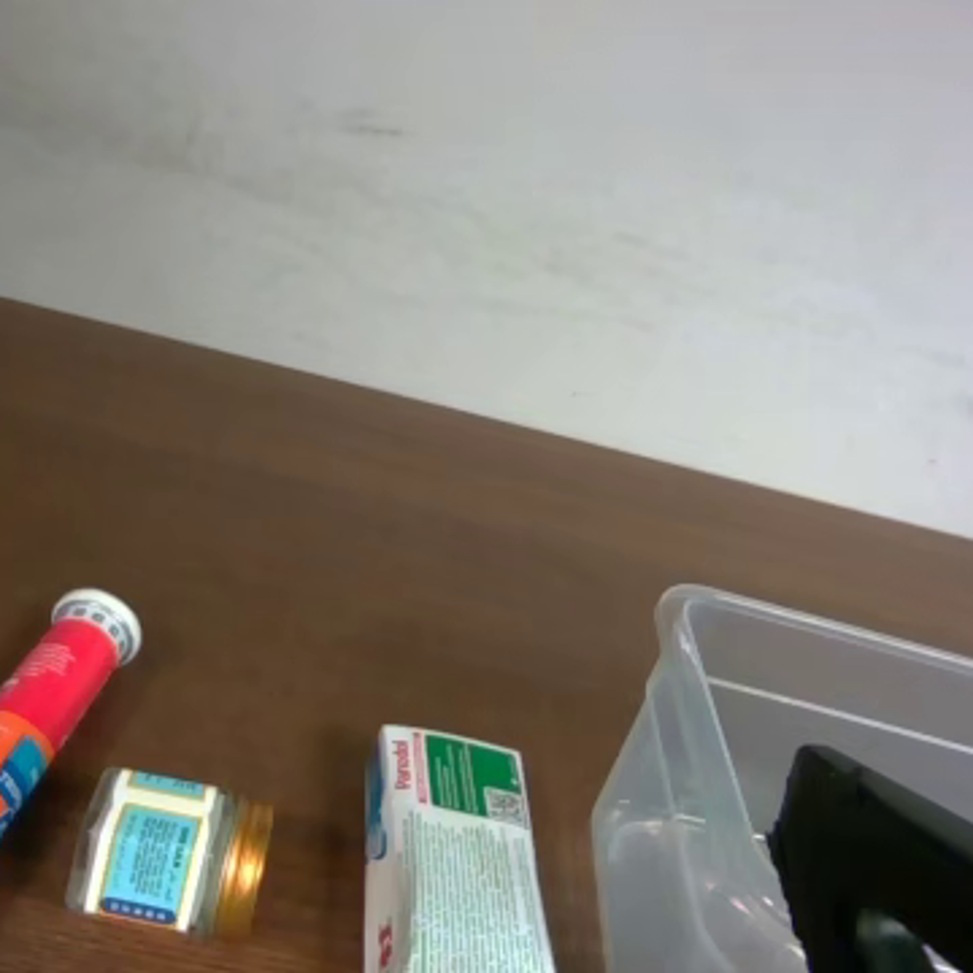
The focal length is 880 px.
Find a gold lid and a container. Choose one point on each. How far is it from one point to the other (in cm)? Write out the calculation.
Gold lid: pixel (255, 820), depth: about 25.3 cm
Container: pixel (177, 836), depth: about 23.9 cm
Difference in the image plane: about 2.0 cm
Depth difference = 25.3 - 23.9 = 1.4 cm
Distance = sqrt(difference in the image plane^2 + depth difference^2) = sqrt(2.0^2 + 1.4^2) = 2.4 cm
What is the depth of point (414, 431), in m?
0.58
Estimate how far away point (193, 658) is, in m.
0.35
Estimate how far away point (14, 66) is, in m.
0.54
